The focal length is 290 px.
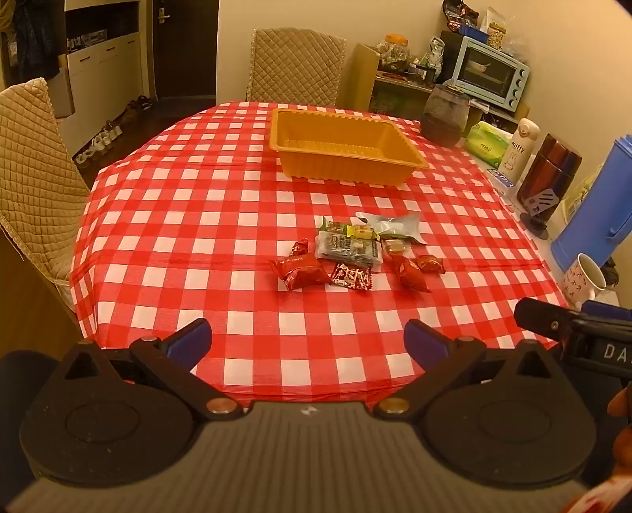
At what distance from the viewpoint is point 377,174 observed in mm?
496

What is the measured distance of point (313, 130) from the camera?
606 mm

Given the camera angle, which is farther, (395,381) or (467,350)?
(395,381)

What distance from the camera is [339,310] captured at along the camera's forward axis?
330 millimetres

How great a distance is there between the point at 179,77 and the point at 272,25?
2089 mm

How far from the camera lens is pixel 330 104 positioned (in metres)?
1.316

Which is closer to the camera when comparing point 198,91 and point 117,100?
point 117,100

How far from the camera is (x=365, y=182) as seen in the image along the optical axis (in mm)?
519

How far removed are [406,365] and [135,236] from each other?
387 millimetres

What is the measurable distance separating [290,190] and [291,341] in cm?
26.8

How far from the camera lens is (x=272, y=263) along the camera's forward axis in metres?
0.344

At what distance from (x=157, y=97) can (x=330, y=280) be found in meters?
3.515

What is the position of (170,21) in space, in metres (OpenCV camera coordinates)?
(-1.473, -2.429, 2.169)

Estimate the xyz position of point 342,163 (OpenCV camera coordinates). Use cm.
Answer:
(5.7, -14.2, 47.3)

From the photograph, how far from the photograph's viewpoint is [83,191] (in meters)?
0.865

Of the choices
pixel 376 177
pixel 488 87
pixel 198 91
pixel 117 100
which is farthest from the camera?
pixel 198 91

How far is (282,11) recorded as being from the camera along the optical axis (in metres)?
1.140

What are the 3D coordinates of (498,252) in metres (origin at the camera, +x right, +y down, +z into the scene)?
(0.336, 0.006, 0.443)

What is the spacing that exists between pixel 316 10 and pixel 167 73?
2333 millimetres

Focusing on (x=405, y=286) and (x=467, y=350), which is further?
(x=405, y=286)

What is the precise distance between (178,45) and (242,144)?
297.1 cm

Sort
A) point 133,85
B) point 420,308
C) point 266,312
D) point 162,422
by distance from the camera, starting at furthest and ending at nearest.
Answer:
point 133,85
point 420,308
point 266,312
point 162,422

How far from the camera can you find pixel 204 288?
1.075 feet
